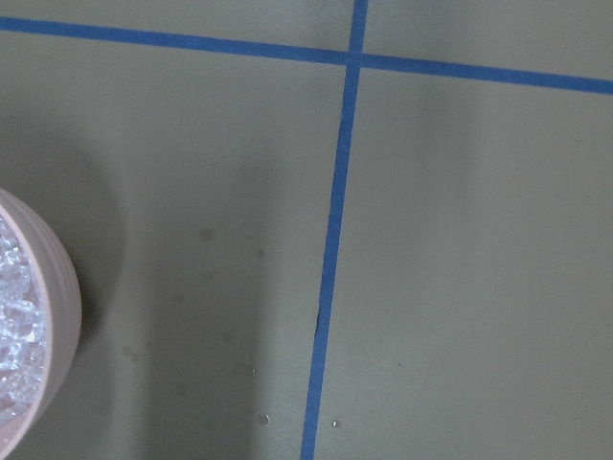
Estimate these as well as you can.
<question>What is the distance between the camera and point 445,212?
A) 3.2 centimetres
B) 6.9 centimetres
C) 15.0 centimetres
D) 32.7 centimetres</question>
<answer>D</answer>
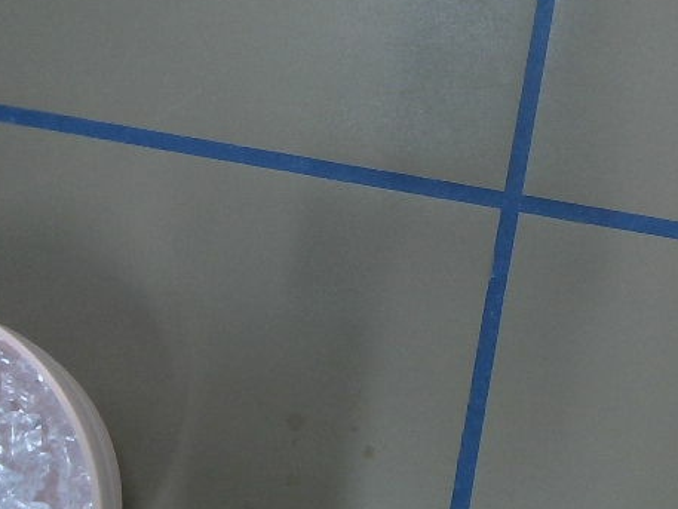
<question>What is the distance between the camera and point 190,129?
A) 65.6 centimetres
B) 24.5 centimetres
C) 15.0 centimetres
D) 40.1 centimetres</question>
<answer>D</answer>
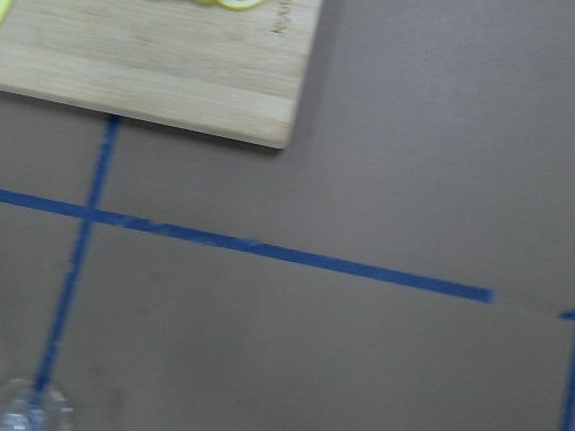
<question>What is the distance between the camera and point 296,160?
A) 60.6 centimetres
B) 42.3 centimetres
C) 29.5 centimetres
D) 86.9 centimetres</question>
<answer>B</answer>
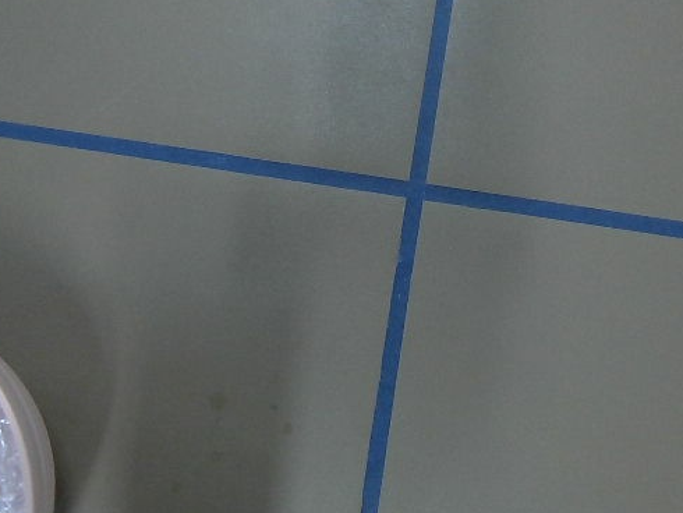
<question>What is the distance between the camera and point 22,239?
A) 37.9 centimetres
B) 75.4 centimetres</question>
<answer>A</answer>
